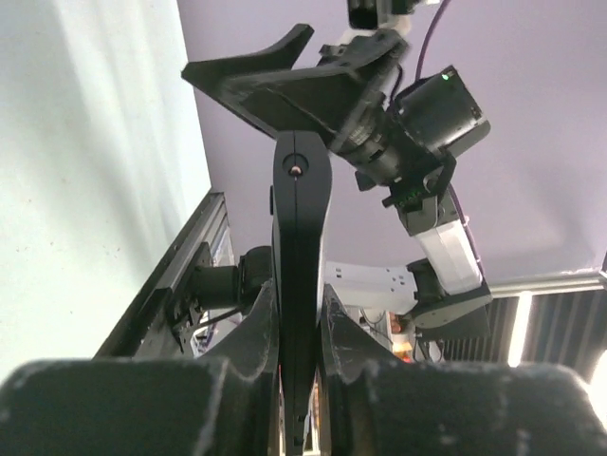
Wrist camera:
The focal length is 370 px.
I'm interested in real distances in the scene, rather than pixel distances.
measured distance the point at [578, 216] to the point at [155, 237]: 0.93 metres.
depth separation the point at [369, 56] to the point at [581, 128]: 0.54 metres.
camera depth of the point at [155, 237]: 0.44 metres.
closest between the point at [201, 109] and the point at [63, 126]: The point at [63, 126].
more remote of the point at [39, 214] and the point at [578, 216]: The point at [578, 216].
